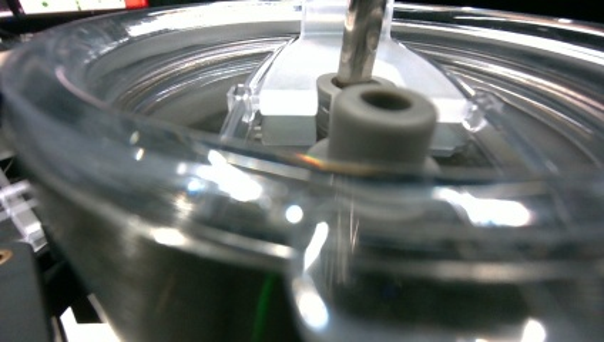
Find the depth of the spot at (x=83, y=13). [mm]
The depth is 1546 mm.

